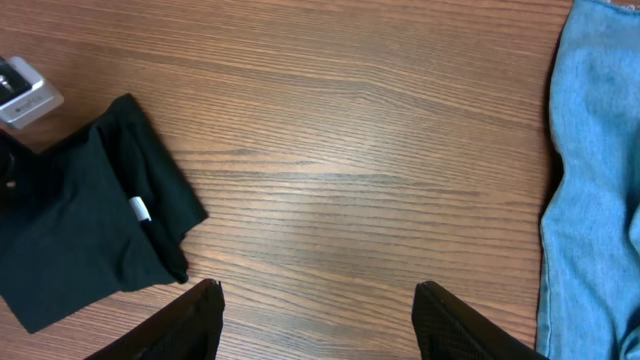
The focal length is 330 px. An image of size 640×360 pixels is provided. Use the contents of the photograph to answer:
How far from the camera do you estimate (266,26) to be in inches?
15.01

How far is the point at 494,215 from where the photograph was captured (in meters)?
0.362

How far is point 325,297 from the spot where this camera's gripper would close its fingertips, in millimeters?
281

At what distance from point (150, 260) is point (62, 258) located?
0.332 ft

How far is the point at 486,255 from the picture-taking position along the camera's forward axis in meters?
0.359

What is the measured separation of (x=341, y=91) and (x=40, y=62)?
1.175 feet

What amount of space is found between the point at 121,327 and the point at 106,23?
0.354 meters

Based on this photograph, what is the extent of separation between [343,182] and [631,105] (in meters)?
0.301

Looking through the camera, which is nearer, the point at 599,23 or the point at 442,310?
the point at 442,310

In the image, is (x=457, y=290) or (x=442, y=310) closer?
(x=442, y=310)

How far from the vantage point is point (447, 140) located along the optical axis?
14.52 inches

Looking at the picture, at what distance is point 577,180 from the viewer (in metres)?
0.332

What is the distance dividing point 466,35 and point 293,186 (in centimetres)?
26.8

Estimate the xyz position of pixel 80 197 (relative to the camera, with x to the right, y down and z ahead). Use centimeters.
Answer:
(-26.3, 2.1, 35.7)

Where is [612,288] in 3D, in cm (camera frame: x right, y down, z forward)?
(30.7, 11.4, 33.4)

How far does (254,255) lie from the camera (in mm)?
362

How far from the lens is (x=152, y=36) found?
38.2 cm

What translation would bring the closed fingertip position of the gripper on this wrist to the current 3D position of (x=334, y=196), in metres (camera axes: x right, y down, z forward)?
(0.020, -0.015, 0.271)

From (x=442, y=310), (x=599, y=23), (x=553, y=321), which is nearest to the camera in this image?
(x=442, y=310)

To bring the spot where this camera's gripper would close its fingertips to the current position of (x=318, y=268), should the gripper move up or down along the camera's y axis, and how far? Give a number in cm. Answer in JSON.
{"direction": "down", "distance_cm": 6.5}

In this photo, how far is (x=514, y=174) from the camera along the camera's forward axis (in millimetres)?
365

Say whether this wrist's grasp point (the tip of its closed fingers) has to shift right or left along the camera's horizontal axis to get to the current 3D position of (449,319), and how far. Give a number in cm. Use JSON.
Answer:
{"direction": "right", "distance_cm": 2.9}

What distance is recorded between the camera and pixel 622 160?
13.34 inches

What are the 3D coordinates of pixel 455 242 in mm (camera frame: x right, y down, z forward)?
(154, 71, 361)

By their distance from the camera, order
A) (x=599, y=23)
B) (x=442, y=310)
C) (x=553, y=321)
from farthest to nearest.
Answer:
(x=599, y=23)
(x=553, y=321)
(x=442, y=310)

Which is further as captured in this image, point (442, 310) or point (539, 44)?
point (539, 44)

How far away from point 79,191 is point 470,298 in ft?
1.473
